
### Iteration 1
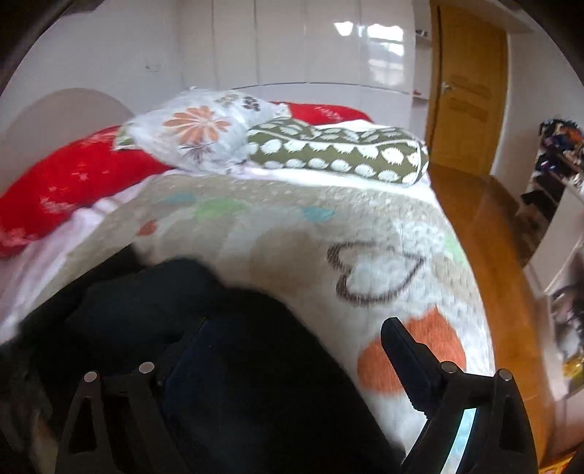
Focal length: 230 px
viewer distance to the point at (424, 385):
61 millimetres
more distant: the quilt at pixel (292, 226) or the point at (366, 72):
The point at (366, 72)
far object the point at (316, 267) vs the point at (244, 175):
The point at (244, 175)
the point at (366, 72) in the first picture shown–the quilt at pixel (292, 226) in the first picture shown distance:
1775 millimetres
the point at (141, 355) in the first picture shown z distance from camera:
152 millimetres

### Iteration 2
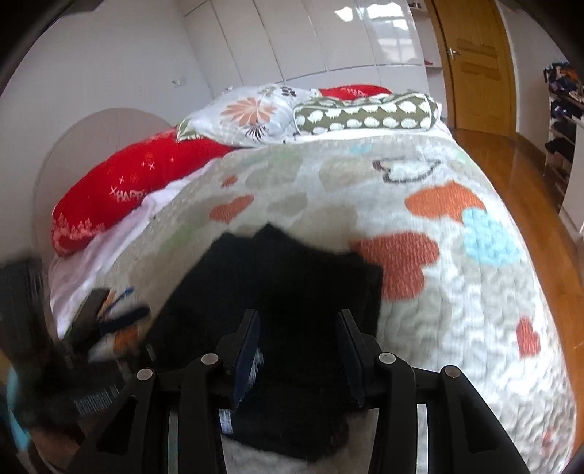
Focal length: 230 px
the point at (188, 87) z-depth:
1598 millimetres
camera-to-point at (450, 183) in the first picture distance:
1709 millimetres
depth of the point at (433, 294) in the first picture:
220 millimetres
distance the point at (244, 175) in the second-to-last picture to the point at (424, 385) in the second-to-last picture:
511 millimetres
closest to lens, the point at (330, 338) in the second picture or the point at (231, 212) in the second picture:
The point at (330, 338) in the second picture
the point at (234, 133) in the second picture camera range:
619 millimetres
